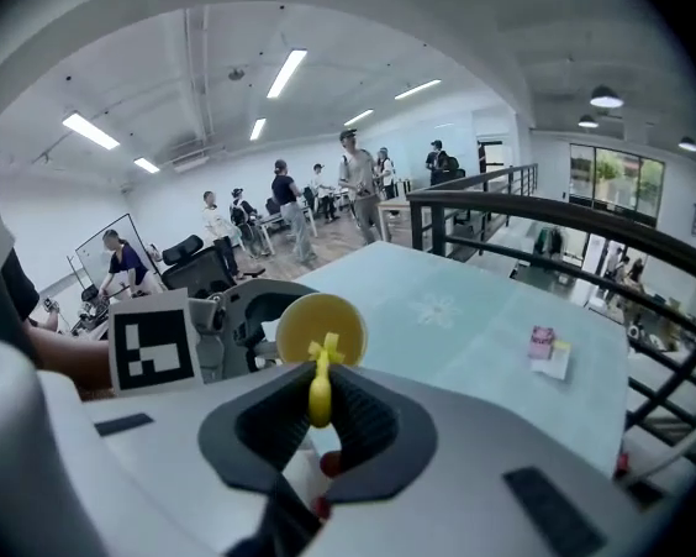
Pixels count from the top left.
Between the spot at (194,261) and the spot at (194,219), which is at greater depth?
the spot at (194,219)
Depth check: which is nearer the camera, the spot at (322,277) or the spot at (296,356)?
the spot at (296,356)
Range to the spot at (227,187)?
roughly 4.30 m
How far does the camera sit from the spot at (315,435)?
roughly 0.31 m
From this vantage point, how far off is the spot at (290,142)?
roughly 4.68 m
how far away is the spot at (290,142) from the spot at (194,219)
roughly 3.62 m
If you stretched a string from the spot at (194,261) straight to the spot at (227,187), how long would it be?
roughly 4.48 m
